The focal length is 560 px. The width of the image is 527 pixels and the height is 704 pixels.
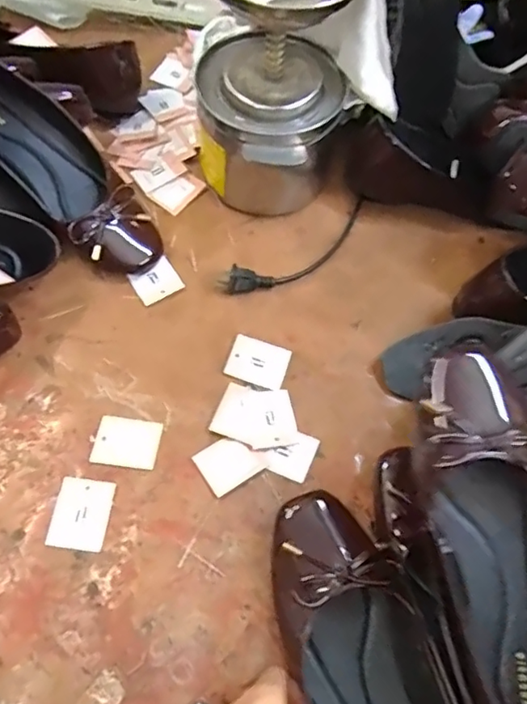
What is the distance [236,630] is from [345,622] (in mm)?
76

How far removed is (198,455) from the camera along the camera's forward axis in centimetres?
44.9

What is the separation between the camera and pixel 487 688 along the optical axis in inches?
12.69

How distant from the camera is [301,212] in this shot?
57.6 centimetres

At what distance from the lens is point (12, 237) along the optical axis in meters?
0.49

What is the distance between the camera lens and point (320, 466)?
17.81 inches

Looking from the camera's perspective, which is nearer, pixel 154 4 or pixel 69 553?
pixel 69 553

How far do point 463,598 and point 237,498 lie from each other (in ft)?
0.57

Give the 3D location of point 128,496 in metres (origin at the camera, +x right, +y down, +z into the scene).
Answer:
(-0.103, 0.111, 0.431)

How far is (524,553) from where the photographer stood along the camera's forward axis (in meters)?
0.35

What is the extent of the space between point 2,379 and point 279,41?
0.37 m

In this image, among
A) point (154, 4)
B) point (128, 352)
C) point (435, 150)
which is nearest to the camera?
point (128, 352)

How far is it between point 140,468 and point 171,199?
0.915 feet

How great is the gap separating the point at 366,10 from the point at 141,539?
45.3cm

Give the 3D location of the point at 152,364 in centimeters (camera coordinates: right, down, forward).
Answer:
(-9.6, 1.1, 48.5)

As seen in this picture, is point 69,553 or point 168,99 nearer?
point 69,553

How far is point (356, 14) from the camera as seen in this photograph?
18.20 inches

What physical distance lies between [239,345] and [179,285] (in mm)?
85

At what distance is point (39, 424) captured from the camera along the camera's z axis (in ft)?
1.51

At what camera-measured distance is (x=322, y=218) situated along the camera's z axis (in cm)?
57.4

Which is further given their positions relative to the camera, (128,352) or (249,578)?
(128,352)

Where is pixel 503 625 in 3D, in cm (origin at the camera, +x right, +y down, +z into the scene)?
(14.3, 16.4, 33.6)

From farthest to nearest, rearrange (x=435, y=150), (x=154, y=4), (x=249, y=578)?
(x=154, y=4) → (x=435, y=150) → (x=249, y=578)
